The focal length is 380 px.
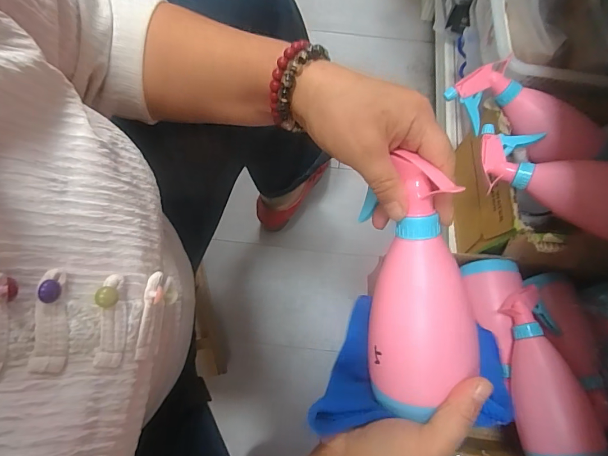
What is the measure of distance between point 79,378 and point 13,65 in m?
0.16

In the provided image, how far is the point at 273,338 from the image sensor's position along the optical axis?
74.7cm

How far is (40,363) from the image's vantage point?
0.642ft

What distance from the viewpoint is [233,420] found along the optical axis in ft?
2.30

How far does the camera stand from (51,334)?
0.656ft

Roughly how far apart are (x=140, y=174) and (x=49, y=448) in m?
0.16

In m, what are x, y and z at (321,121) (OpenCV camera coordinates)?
(0.012, -0.071, 0.254)

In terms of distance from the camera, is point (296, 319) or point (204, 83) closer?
point (204, 83)

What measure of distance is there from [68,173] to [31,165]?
19mm

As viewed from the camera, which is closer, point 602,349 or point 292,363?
point 602,349

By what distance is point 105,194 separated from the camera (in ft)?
0.74

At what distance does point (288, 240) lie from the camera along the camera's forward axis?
2.665ft

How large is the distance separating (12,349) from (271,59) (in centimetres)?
22.7

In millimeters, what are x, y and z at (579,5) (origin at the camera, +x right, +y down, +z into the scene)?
(376, -303, 515)

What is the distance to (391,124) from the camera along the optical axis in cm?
24.9

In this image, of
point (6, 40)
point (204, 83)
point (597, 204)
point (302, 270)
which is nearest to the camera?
point (6, 40)

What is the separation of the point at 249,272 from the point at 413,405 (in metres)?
0.56

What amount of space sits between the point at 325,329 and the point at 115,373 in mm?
556

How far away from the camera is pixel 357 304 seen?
355 millimetres

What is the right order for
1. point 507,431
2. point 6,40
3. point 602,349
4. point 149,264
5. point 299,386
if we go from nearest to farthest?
point 6,40, point 149,264, point 602,349, point 507,431, point 299,386

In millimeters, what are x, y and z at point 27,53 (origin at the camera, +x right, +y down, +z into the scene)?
(-135, -85, 189)

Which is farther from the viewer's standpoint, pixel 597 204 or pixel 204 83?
pixel 597 204

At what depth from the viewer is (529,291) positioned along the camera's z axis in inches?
18.70
